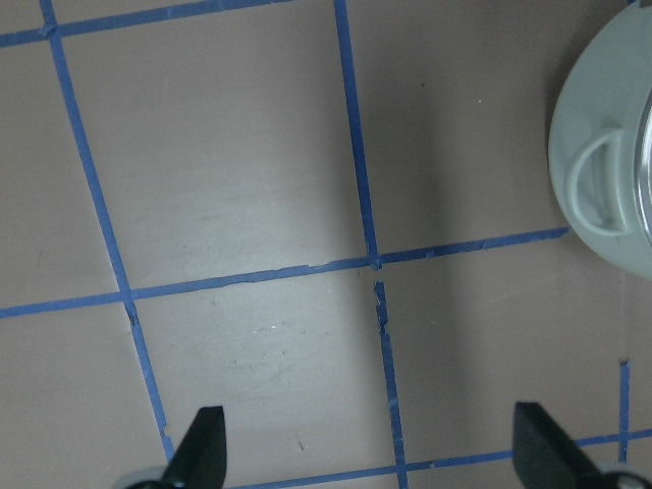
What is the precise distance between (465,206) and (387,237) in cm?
7.6

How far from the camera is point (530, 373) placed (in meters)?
0.481

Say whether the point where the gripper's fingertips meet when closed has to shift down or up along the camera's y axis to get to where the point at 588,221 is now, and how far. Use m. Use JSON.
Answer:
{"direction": "up", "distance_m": 0.074}

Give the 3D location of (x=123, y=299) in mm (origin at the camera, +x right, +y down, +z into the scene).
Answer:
(-195, 50, 451)

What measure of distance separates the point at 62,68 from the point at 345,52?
23.8 centimetres

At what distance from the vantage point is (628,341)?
1.553 feet

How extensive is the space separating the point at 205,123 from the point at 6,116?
0.559 feet

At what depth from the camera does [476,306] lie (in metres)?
0.460

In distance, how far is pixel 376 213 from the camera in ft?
1.423

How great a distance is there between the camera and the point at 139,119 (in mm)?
408

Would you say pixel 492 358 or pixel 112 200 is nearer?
pixel 112 200

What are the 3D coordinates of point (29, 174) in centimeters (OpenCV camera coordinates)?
(-26.6, -6.4, 41.8)

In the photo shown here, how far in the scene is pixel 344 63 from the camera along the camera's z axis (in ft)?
1.310

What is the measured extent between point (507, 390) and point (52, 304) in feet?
1.505

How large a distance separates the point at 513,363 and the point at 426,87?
284mm

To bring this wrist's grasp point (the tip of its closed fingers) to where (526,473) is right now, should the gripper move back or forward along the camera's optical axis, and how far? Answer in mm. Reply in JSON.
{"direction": "back", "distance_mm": 25}

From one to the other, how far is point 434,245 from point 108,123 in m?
0.310

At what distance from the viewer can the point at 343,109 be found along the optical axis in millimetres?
409

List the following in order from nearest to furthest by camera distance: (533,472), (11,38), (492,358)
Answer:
(533,472)
(11,38)
(492,358)

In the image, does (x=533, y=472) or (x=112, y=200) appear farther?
(x=112, y=200)

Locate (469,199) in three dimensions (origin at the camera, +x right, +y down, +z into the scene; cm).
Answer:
(12.8, -4.3, 43.2)

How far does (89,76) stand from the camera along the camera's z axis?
0.398m

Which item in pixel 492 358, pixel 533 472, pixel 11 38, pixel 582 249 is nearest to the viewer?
pixel 533 472

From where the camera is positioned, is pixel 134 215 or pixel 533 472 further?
pixel 134 215

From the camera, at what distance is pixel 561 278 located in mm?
454

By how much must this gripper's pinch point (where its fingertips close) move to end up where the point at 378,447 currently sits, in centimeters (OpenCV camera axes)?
(4.0, 15.6, 34.0)

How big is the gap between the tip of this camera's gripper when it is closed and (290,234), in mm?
289
